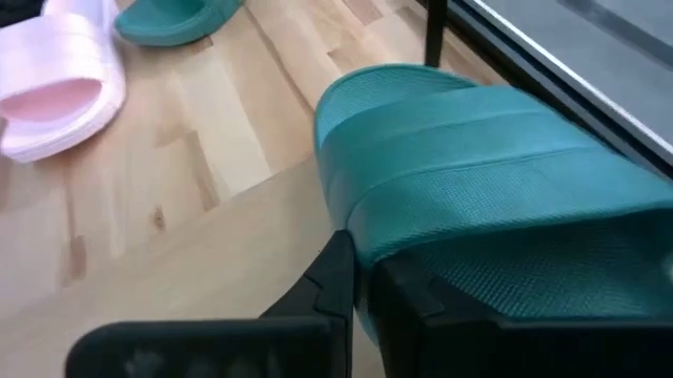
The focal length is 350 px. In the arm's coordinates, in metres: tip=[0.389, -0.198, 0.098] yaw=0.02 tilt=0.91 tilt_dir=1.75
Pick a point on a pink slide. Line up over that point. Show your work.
Pink slide: pixel (61, 68)
Going straight down, the gripper lands at: (367, 245)
Error right in the picture ≈ -0.262 m
Error up in the picture ≈ 0.200 m
Picture right, in the arm's axes = (cos(yaw), sin(yaw)) = (cos(0.02), sin(0.02)) = (1.000, 0.020)
Picture up, in the arm's axes = (-sin(yaw), cos(yaw)) = (-0.020, 1.000)
Move = error right × picture right + error up × picture up = -0.262 × (1.000, 0.020) + 0.200 × (-0.020, 1.000) = (-0.266, 0.195) m
Goal = tip + move = (0.389, -0.198) + (-0.266, 0.195) = (0.123, -0.003) m
Distance to move = √((-0.266)² + 0.195²) = 0.330 m
Lined up to begin with (within 0.02 m)? 0.330 ≥ 0.02, so no
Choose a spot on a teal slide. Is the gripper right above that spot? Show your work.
Teal slide: pixel (160, 22)
Going straight down, the gripper lands at: (367, 245)
Error right in the picture ≈ -0.199 m
Error up in the picture ≈ 0.272 m
Picture right, in the arm's axes = (cos(yaw), sin(yaw)) = (cos(0.02), sin(0.02)) = (1.000, 0.020)
Picture up, in the arm's axes = (-sin(yaw), cos(yaw)) = (-0.020, 1.000)
Move = error right × picture right + error up × picture up = -0.199 × (1.000, 0.020) + 0.272 × (-0.020, 1.000) = (-0.204, 0.268) m
Goal = tip + move = (0.389, -0.198) + (-0.204, 0.268) = (0.185, 0.070) m
Distance to move = √((-0.204)² + 0.268²) = 0.337 m
Lined up (within 0.02 m)? 0.337 ≥ 0.02, so no
